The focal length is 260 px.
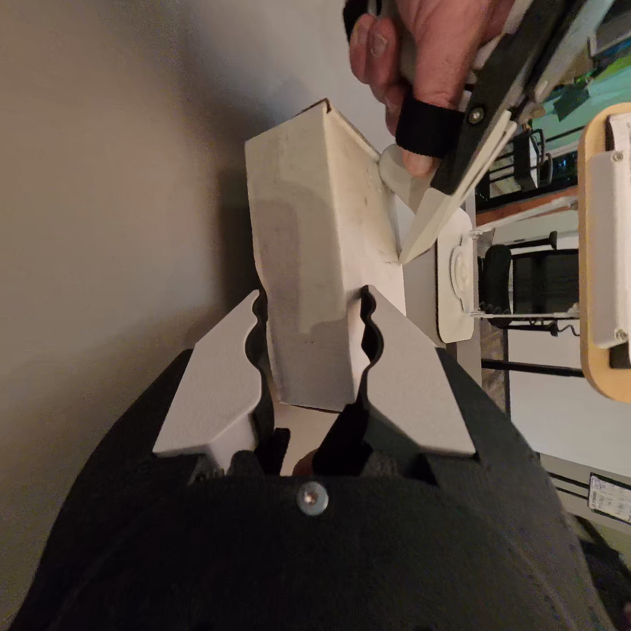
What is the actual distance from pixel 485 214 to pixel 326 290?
2791 mm

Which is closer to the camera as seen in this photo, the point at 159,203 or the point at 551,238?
the point at 159,203

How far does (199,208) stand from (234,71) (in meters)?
0.097

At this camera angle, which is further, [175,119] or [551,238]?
[551,238]

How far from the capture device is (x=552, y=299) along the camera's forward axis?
173.0 centimetres

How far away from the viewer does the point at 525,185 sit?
64.50 inches

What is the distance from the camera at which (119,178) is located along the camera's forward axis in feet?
0.415

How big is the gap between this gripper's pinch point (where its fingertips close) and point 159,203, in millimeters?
94

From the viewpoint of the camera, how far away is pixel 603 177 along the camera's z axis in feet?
0.954

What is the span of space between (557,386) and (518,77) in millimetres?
4738

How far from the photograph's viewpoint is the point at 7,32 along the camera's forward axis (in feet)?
0.336

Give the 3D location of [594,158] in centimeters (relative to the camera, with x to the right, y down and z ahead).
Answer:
(31.4, -17.6, 29.8)

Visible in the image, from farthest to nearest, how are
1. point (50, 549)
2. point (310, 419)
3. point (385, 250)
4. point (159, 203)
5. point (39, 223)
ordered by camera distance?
point (310, 419)
point (385, 250)
point (159, 203)
point (39, 223)
point (50, 549)

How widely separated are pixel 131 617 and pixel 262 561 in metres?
0.018

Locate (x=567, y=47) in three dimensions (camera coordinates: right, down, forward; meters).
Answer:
(0.110, -0.118, 0.116)

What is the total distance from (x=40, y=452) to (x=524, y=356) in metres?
4.835

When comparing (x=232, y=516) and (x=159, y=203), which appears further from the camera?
(x=159, y=203)

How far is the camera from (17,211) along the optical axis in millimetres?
104

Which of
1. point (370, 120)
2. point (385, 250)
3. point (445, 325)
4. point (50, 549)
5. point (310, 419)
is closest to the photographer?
point (50, 549)

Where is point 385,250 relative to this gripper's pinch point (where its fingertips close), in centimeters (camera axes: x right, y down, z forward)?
(4.7, -2.9, 2.7)

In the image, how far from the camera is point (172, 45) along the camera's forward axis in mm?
144

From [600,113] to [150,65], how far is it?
458mm

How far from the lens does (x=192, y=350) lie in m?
0.090

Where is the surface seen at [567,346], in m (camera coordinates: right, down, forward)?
(3.237, 0.399, 3.402)

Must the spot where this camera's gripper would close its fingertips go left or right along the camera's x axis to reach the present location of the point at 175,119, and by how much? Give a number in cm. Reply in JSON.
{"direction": "left", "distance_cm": 7.7}

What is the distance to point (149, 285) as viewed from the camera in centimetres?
13.4

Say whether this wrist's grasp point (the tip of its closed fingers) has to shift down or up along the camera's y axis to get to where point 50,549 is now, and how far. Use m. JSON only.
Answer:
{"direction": "down", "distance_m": 0.055}
